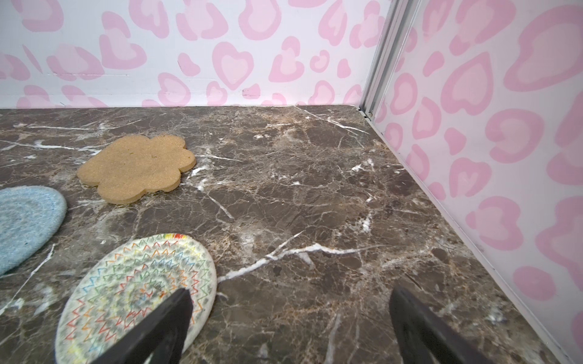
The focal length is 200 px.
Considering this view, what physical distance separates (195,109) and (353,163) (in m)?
0.289

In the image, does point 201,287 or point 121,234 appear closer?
point 201,287

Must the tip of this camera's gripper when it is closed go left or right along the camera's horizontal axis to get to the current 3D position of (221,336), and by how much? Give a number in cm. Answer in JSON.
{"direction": "left", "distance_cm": 4.9}

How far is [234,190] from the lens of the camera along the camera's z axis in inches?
9.79

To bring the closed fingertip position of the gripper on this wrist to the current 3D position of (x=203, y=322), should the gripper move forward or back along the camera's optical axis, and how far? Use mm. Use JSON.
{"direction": "forward", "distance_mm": 57}

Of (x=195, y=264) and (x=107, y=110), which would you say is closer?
(x=195, y=264)

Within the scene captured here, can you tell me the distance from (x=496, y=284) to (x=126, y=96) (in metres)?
0.586

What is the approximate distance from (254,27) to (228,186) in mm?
271

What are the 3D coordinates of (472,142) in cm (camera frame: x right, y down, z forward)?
(25.4, -5.2, 28.4)

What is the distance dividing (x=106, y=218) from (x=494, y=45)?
48.2cm

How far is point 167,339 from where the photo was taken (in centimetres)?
7.9

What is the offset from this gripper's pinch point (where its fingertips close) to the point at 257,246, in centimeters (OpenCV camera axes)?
(-3.0, 0.9, 10.7)

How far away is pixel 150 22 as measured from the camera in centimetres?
32.1

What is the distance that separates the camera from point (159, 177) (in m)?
0.244

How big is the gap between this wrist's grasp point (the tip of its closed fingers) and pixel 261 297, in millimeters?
90

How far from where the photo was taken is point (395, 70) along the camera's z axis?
0.409 m

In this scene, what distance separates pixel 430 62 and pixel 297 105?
231 millimetres

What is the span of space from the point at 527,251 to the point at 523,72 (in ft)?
0.625

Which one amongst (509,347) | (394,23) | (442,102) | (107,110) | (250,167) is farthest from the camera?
(394,23)

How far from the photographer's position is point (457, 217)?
1.017ft

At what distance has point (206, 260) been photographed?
0.593 ft

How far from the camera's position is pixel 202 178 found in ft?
0.848

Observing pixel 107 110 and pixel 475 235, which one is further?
pixel 107 110

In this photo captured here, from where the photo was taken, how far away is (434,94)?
33.4 centimetres

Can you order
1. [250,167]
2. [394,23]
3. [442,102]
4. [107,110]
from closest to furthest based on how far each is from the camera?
1. [250,167]
2. [442,102]
3. [107,110]
4. [394,23]

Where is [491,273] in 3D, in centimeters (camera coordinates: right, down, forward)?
(20.4, 8.6, 20.6)

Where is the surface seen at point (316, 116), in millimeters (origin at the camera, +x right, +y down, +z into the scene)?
(52, -117, 391)
